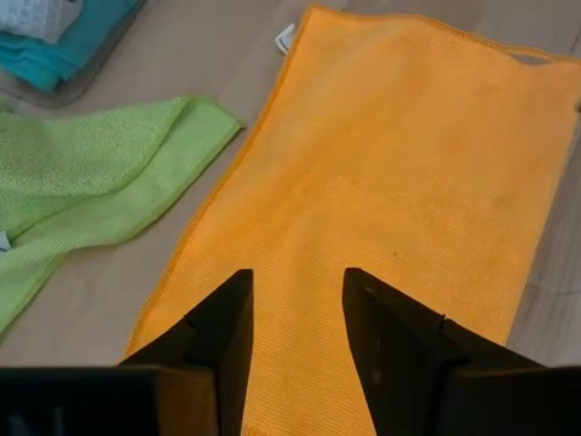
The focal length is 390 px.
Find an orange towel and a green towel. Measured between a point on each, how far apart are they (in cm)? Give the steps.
Orange towel: at (398, 182), depth: about 26.3 cm
Green towel: at (26, 193), depth: about 25.4 cm
Gap in the image plane: about 24.6 cm
Depth gap = 26.3 - 25.4 = 0.9 cm
Total distance = sqrt(gap in the image plane^2 + depth gap^2) = sqrt(24.6^2 + 0.9^2) = 24.6 cm
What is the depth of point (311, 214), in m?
0.26
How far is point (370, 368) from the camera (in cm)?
8.3
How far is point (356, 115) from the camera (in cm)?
27.8
